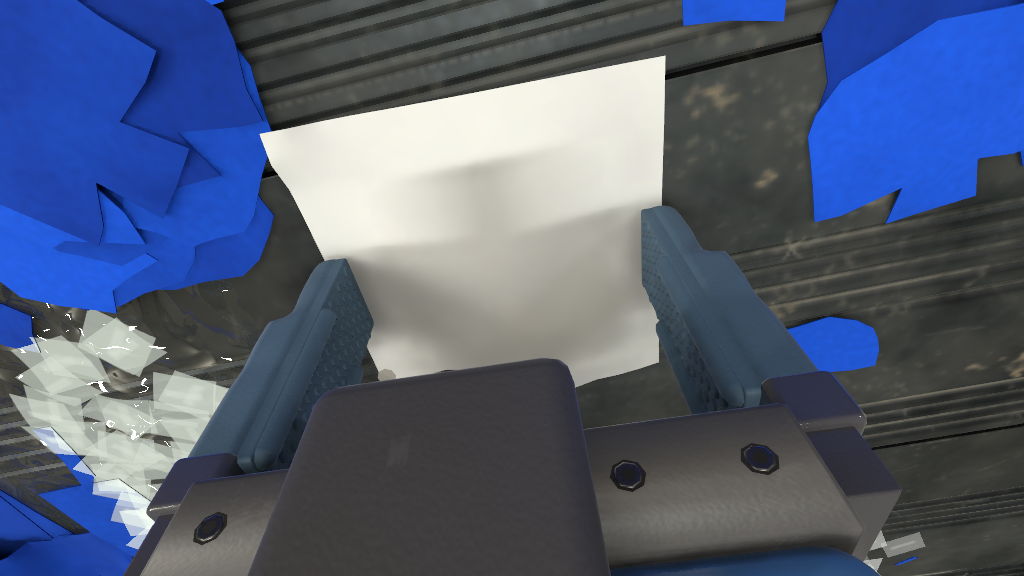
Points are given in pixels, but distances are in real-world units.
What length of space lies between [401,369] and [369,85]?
0.331 ft

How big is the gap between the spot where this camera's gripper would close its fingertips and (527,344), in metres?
0.028

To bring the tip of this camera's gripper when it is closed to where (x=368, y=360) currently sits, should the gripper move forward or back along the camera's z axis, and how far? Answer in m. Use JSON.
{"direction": "forward", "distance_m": 0.023}

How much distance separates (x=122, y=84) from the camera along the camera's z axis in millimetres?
118

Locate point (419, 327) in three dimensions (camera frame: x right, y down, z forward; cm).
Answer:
(-3.3, 1.4, 16.8)

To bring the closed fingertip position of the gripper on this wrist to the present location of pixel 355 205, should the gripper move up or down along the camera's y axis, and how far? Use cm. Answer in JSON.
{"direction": "up", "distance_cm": 1.9}

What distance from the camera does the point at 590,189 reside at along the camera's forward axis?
141mm

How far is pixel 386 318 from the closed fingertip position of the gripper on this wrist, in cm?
4.5

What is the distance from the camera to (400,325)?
17.0 centimetres

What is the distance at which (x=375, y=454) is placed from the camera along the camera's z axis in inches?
1.92

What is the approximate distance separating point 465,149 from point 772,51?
8.5 centimetres

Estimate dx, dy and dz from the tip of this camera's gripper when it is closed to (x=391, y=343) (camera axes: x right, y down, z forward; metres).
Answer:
(-0.040, 0.027, 0.017)

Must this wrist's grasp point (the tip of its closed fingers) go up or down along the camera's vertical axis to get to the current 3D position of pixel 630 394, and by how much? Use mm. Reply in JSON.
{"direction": "down", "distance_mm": 50}

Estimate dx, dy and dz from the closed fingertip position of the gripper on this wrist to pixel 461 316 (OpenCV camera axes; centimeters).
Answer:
(-1.2, 1.6, 0.2)

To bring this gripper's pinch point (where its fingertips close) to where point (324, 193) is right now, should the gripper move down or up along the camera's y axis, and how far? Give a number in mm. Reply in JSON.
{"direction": "up", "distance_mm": 22}

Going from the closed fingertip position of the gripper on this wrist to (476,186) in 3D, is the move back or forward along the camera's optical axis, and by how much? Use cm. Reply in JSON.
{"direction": "back", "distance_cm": 2.2}

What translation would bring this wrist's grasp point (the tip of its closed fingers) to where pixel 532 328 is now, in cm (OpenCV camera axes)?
(1.2, 2.0, 0.4)

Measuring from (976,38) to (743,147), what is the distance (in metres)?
0.057

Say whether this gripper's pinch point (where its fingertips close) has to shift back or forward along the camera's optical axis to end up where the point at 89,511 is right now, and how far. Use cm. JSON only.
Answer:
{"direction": "forward", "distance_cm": 6.9}

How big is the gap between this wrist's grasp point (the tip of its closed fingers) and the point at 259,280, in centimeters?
8.0
